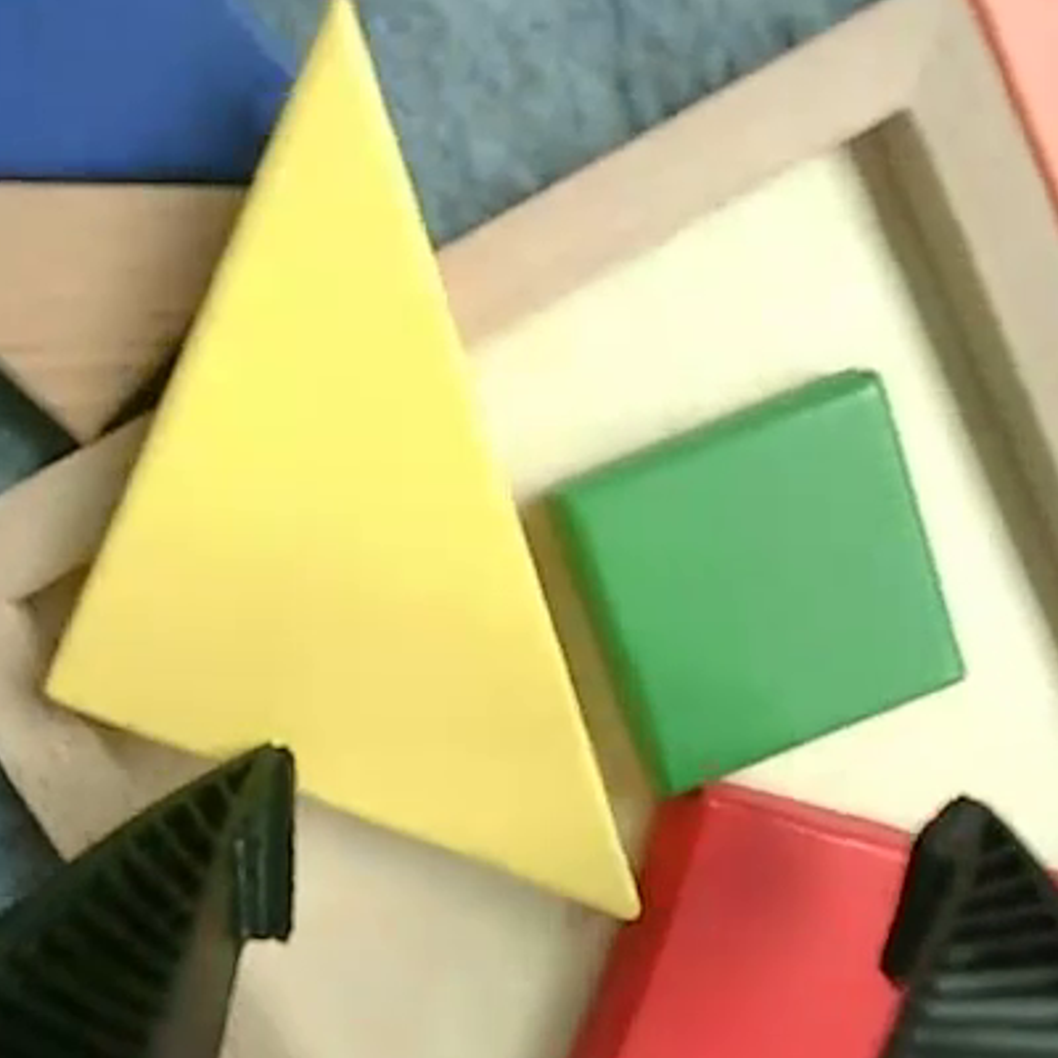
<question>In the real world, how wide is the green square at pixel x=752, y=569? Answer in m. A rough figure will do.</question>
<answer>0.03 meters</answer>
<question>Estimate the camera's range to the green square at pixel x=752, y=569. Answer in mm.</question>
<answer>122 millimeters</answer>
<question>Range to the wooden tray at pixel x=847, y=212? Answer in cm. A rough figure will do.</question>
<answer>13 centimeters</answer>
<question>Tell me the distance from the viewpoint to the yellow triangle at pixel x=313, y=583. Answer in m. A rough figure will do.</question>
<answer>0.11 meters</answer>
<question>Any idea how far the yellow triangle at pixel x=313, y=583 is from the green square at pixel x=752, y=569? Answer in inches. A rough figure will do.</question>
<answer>2 inches</answer>
